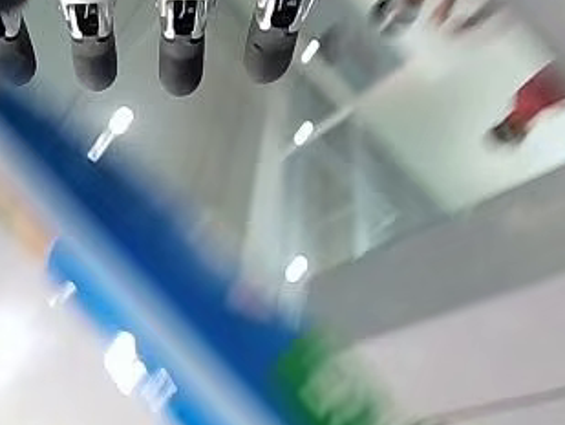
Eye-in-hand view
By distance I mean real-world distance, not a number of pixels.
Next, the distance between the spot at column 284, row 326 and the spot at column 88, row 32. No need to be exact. 13 cm.
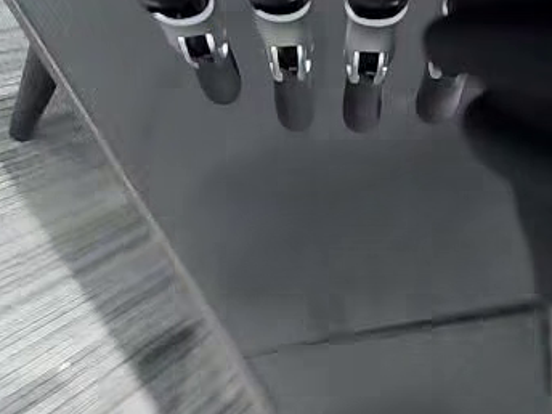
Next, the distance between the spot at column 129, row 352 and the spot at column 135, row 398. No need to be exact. 5 cm.
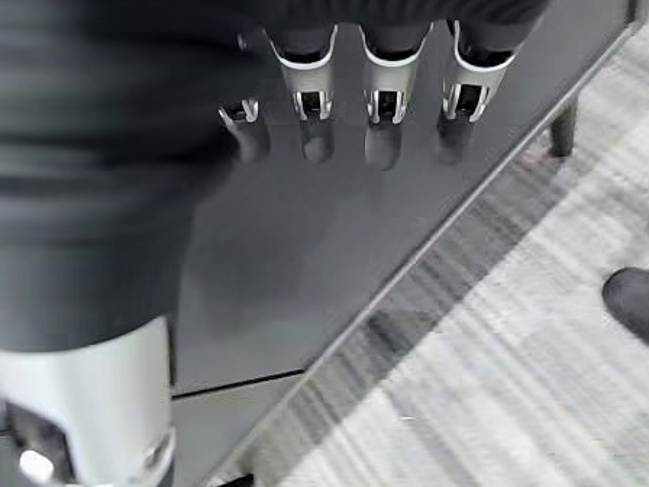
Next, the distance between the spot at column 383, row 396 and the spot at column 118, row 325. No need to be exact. 59 cm.
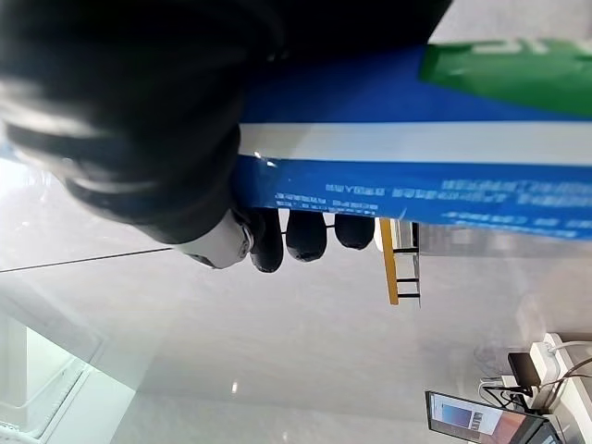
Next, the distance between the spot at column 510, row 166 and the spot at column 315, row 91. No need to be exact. 5 cm.
